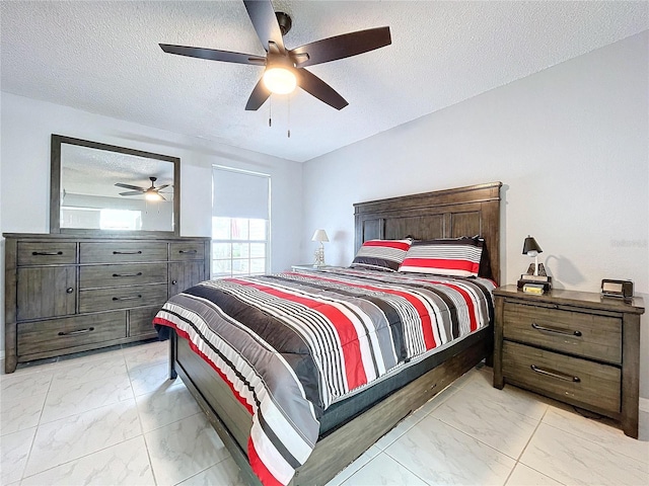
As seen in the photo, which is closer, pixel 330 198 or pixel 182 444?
pixel 182 444

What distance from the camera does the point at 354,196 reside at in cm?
407

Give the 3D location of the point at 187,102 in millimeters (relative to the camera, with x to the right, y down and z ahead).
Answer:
(-1429, -1461, 2859)

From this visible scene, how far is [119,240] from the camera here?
2973 mm

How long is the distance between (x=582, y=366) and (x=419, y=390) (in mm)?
1065

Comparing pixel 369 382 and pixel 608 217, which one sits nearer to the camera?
pixel 369 382

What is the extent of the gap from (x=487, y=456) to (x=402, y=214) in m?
2.40

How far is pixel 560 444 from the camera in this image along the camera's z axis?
1.52 metres

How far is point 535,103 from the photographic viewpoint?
2.40 meters

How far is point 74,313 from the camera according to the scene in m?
2.71

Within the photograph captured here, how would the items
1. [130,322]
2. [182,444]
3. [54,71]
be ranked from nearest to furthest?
[182,444]
[54,71]
[130,322]

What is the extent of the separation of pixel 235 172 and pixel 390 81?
264 centimetres

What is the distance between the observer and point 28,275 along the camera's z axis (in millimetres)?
2508

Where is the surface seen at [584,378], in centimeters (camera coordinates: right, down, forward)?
(163, 85, 172)

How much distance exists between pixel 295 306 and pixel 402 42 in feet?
6.60

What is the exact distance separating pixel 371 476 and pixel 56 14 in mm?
3282

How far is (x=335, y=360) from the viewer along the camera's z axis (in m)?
1.13

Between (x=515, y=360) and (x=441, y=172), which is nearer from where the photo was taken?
(x=515, y=360)

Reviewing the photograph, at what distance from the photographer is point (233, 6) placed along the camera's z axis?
1.70 meters

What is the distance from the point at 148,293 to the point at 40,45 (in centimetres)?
231

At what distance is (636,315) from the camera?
1562 mm

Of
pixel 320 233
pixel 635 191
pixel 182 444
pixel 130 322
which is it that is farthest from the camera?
pixel 320 233

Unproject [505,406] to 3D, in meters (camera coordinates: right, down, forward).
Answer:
(1.23, 1.12, 1.87)
